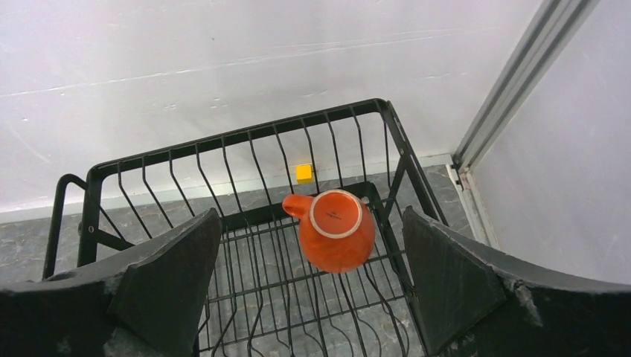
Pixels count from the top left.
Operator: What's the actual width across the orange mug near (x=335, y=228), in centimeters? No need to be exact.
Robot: 6 centimeters
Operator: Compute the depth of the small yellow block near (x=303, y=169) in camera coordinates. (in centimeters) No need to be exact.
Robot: 53 centimeters
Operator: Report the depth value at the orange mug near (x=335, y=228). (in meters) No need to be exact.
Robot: 0.23 meters
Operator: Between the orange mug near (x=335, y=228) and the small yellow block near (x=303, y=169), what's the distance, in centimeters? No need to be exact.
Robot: 31 centimeters
